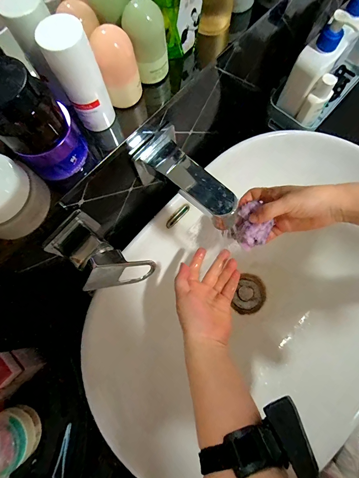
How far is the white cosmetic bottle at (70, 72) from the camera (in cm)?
22.8
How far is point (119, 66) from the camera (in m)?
0.231
